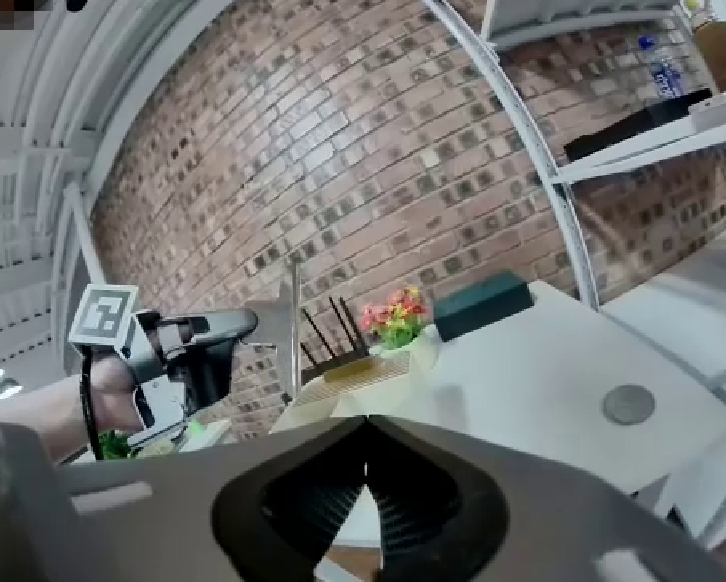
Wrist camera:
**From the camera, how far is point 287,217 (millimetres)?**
I'd estimate 773 millimetres.

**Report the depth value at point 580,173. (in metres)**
Roughly 0.355 metres from the viewpoint.

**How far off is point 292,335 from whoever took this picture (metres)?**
About 0.278 metres.

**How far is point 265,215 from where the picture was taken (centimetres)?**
Roughly 79.5 centimetres.

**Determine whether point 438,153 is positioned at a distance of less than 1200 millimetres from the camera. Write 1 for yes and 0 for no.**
1

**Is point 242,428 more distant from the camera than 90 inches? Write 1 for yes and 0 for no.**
0

